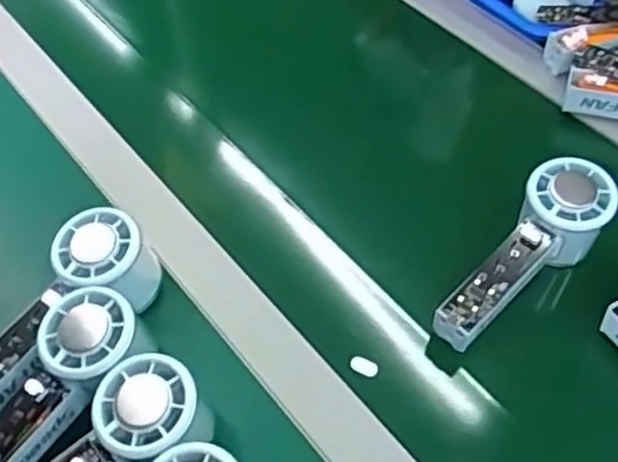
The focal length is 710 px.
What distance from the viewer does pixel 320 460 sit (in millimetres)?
429

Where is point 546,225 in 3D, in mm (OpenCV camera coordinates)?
(159, -4, 475)

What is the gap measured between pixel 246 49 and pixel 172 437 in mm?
985

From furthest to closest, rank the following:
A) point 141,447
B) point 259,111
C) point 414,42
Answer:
point 259,111
point 414,42
point 141,447

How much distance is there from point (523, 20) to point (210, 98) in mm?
897

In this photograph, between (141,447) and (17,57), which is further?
(17,57)

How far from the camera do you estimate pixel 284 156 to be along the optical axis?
1.41m

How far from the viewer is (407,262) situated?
4.306 ft

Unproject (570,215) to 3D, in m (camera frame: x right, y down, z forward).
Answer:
(0.173, -0.010, 0.471)

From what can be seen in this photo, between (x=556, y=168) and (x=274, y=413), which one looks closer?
(x=274, y=413)

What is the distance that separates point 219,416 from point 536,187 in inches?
10.31

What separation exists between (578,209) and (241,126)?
1020 mm

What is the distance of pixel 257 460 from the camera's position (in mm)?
436

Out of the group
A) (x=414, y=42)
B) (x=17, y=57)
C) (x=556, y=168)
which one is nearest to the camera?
(x=556, y=168)

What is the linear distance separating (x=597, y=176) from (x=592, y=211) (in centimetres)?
2.7

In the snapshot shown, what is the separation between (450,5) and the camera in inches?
26.77

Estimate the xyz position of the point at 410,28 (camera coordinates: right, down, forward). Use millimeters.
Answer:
(103, -204, 715)

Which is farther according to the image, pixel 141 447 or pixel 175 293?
pixel 175 293

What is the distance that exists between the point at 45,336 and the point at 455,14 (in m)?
0.47

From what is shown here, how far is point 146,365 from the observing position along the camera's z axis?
40.3 centimetres

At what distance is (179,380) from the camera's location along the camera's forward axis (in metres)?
0.40

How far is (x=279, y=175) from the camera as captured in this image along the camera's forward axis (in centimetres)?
146.7

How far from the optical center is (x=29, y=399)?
406 mm
